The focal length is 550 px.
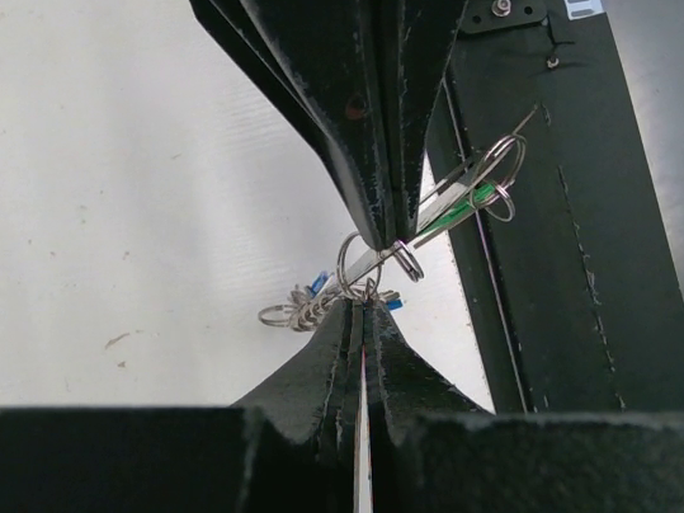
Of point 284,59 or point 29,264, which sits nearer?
point 284,59

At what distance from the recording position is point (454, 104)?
1.293 ft

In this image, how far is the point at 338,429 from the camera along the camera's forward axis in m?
0.072

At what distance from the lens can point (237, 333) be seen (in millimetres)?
372

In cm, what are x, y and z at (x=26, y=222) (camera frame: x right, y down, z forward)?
(-20.8, -2.2, 37.2)

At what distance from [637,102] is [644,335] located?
0.172 meters

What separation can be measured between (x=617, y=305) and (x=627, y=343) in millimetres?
28

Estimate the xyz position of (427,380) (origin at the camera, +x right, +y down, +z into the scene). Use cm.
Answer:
(1.4, 2.0, 9.0)

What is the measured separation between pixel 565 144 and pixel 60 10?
366mm

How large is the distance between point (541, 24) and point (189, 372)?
1.149 feet

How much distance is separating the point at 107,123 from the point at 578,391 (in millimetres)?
373

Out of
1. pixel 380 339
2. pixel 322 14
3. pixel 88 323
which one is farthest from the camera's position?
pixel 88 323

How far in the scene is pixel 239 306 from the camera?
1.223ft

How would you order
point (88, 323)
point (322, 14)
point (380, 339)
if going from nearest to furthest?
point (322, 14)
point (380, 339)
point (88, 323)

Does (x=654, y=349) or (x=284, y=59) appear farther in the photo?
(x=654, y=349)

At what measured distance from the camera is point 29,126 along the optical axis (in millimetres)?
376

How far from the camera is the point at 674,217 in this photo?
390 mm

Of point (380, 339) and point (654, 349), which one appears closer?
point (380, 339)

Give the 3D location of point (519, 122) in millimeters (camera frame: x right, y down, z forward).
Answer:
(129, -97, 390)

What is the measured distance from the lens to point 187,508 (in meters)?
0.031

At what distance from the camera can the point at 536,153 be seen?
38.9cm

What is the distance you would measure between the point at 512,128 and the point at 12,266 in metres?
0.353

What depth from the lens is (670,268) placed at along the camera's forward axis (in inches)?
15.21
